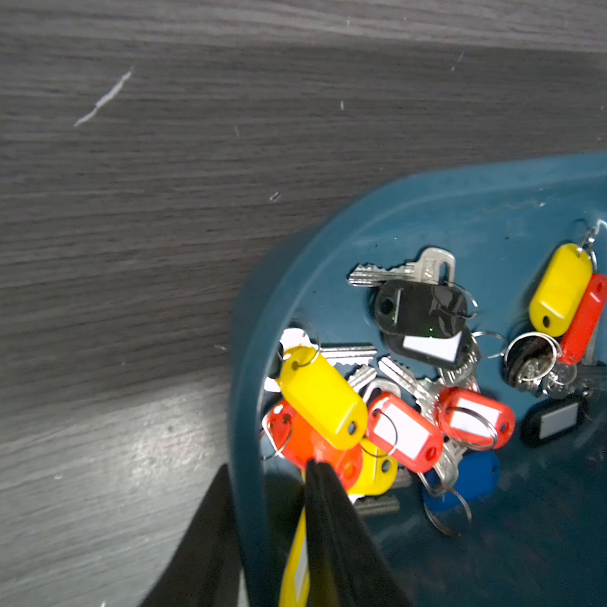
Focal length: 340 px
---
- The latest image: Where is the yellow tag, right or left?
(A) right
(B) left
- (A) right
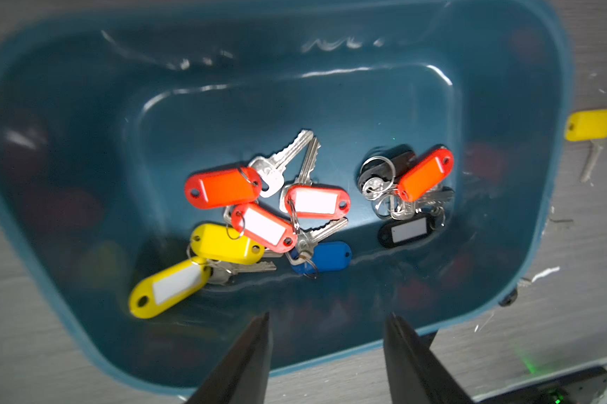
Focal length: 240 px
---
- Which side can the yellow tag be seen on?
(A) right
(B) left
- (B) left
